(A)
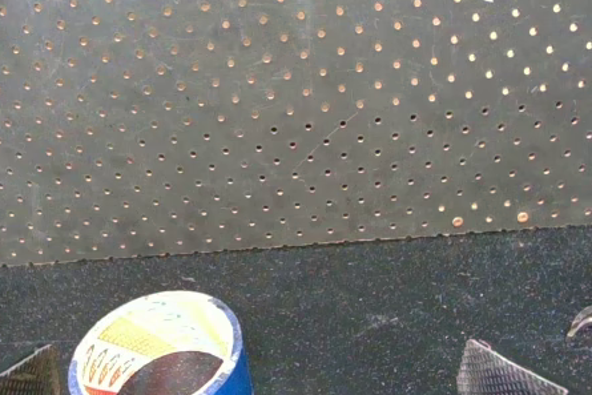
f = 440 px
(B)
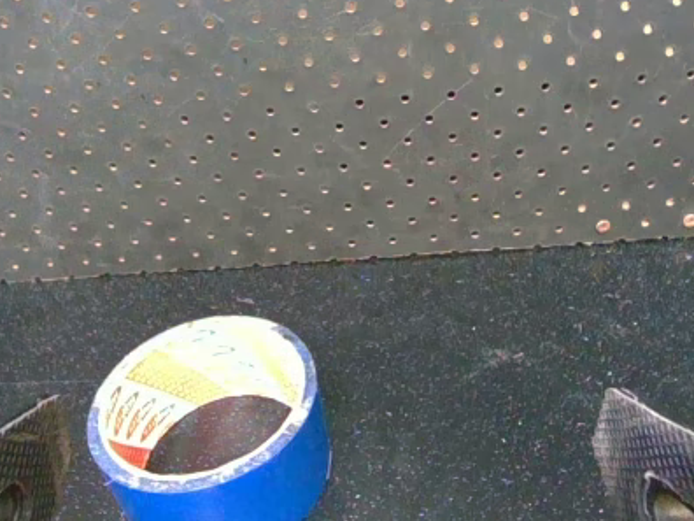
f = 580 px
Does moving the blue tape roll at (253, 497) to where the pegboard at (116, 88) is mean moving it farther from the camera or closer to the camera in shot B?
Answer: farther
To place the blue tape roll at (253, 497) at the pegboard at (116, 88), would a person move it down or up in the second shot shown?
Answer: up
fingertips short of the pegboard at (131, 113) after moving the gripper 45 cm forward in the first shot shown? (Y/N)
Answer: N.
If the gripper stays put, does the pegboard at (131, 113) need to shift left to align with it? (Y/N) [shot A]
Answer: N.
